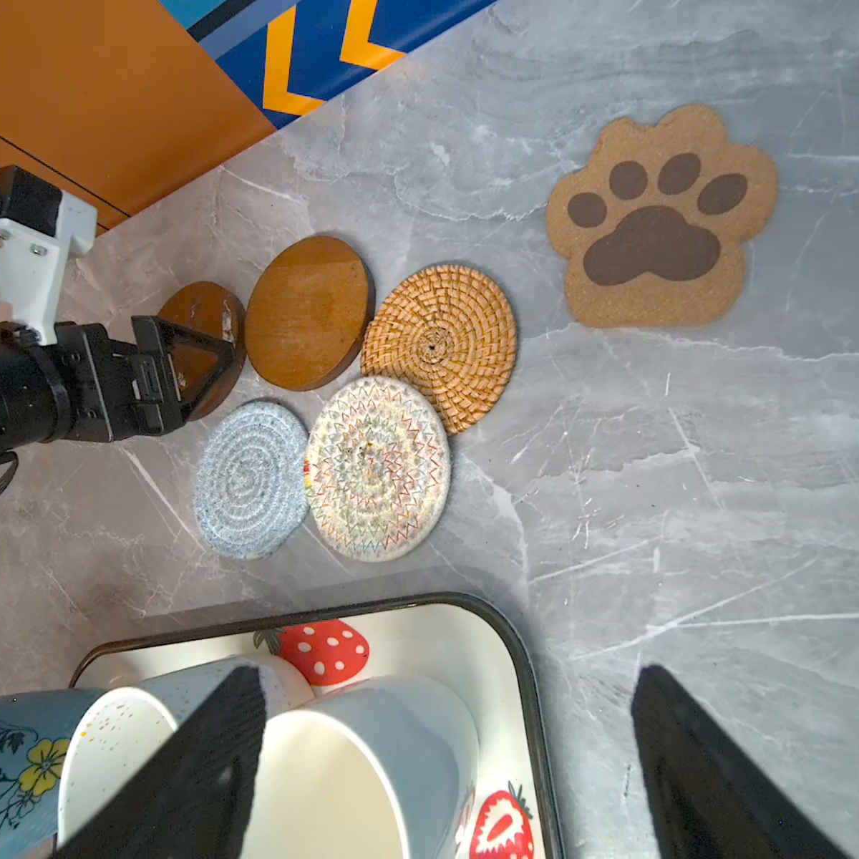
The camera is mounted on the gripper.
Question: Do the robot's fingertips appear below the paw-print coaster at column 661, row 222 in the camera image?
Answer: Yes.

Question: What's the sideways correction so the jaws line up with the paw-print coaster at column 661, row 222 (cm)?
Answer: 11.7cm right.

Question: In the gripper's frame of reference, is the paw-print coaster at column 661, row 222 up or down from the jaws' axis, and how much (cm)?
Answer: 5.7cm up.

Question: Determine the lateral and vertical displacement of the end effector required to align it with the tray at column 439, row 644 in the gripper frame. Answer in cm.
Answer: 0.6cm left, 13.6cm down.

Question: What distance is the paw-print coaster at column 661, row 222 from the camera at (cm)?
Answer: 26.3cm.

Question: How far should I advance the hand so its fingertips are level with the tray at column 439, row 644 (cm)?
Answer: 12.2cm.

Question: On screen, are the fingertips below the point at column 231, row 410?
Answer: Yes.

